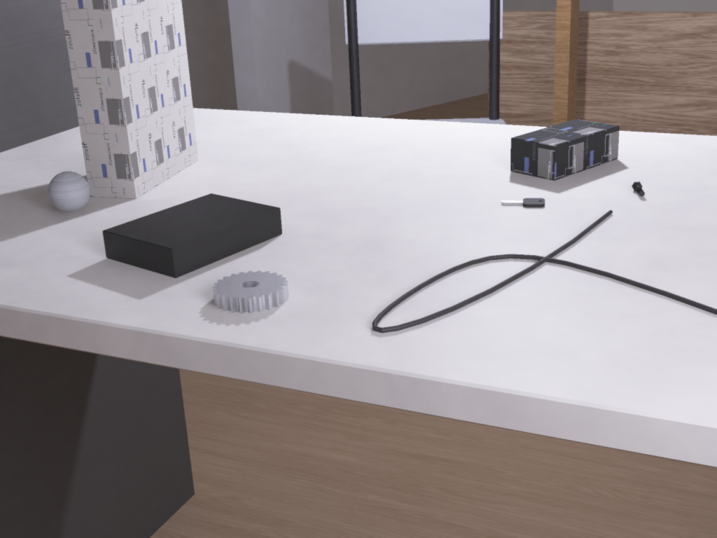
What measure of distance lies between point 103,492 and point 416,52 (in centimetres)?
373.1

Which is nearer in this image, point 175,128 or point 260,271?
point 260,271

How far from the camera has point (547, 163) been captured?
1057 mm

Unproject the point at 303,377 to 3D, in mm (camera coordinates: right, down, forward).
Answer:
(-39, 77, 687)

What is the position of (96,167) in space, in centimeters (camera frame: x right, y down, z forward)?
(-28.8, -11.1, 106.4)

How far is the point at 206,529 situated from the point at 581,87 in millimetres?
1765

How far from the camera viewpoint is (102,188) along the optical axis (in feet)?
3.515

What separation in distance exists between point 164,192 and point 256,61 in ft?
7.158

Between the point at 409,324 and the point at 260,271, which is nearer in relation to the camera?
the point at 409,324

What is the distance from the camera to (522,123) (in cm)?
296.7

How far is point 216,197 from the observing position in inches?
37.84

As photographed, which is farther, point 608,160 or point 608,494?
point 608,494

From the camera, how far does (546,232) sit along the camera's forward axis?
2.958 ft

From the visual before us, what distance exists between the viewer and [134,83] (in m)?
1.046

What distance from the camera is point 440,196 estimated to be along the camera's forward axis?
1023mm

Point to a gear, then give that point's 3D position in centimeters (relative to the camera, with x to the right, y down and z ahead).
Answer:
[250,291], at (-8.5, 1.8, 76.3)

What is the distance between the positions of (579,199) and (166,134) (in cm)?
47.7

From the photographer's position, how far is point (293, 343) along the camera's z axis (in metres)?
0.700
